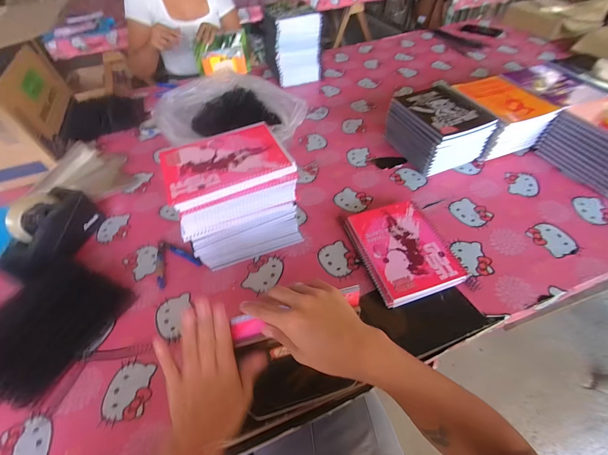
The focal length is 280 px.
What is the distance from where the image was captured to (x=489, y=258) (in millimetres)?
544

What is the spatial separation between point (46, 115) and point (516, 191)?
126.5 cm

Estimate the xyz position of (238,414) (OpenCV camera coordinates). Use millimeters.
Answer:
(-77, 221, 327)

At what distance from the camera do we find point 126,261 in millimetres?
585

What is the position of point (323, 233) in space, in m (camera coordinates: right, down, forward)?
(0.042, 0.012, 0.602)

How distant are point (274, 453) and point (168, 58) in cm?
149.1

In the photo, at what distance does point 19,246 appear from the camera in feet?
1.758

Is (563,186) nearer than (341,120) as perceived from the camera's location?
Yes

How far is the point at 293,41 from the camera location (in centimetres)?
96.2

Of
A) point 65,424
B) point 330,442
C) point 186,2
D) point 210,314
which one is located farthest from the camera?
point 186,2

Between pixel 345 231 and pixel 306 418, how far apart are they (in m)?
0.339

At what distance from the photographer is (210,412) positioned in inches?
12.32

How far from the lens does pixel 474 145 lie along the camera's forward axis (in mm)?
820

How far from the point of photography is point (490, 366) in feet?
4.163

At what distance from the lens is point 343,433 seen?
530 mm

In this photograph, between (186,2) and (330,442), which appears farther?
(186,2)

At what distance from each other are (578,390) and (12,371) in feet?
6.364

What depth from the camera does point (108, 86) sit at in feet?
6.461

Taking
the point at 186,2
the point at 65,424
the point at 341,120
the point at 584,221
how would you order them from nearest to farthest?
the point at 65,424 → the point at 584,221 → the point at 341,120 → the point at 186,2

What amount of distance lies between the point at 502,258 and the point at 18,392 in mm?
855

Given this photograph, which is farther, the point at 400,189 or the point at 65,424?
the point at 400,189

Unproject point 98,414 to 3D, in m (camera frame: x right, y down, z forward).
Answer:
(-0.310, 0.283, 0.418)

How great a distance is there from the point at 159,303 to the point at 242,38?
3.325 ft
